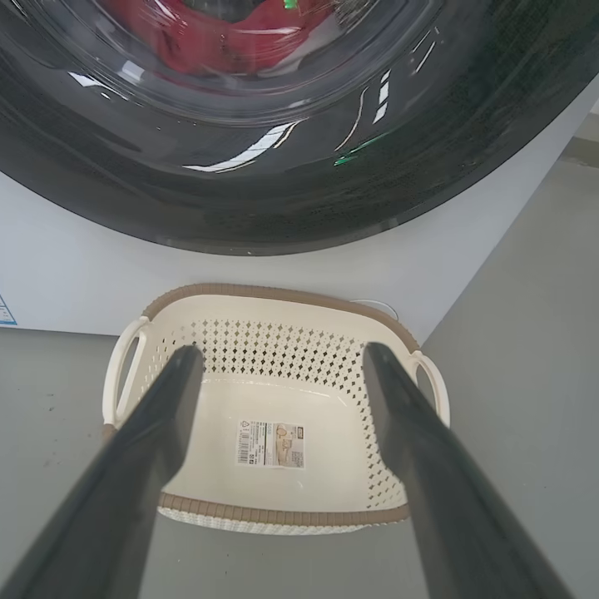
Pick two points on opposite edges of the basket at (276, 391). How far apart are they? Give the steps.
Physical span: about 22.9 cm
Endpoints: (264, 532), (286, 290)
Apparent span = sqrt((286 - 264)^2 + (532 - 290)^2) = 243 px
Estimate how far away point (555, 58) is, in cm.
22.8
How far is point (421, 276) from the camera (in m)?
0.431
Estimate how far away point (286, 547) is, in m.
0.396
